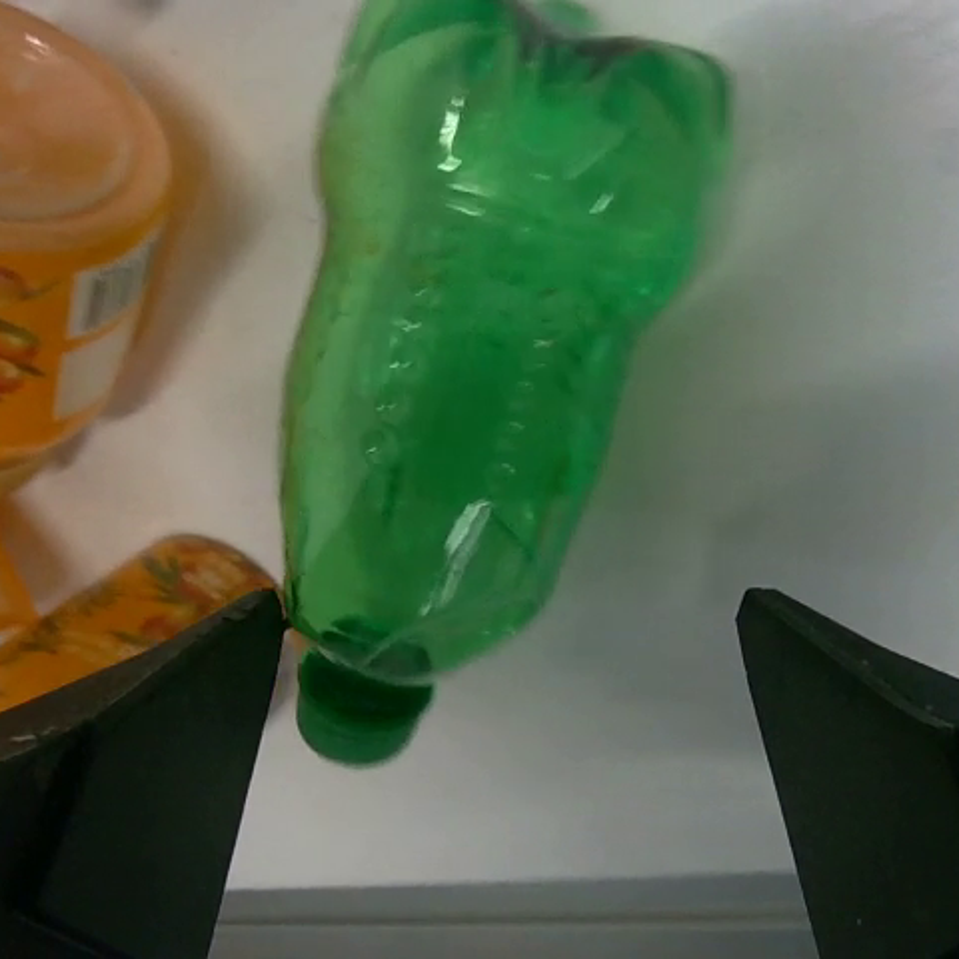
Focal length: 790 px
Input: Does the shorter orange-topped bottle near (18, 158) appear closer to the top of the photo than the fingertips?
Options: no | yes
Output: yes
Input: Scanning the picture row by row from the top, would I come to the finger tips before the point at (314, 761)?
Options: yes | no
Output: yes
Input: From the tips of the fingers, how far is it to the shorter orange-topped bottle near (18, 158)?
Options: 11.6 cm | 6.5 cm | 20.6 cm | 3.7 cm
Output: 11.6 cm
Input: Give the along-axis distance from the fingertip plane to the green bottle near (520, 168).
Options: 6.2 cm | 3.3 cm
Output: 3.3 cm
